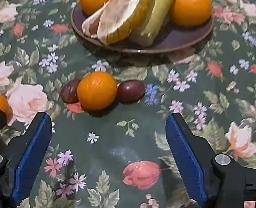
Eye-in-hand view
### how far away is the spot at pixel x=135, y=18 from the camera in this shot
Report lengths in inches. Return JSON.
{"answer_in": 7.5}

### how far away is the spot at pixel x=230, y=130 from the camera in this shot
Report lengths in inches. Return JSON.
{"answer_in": 7.3}

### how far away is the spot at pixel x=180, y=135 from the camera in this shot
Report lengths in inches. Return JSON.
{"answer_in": 3.9}

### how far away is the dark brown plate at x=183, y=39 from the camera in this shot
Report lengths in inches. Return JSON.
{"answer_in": 9.4}

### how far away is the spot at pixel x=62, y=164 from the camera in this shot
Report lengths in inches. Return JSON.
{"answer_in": 6.5}

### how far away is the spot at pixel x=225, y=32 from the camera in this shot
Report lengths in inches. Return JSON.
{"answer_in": 10.1}

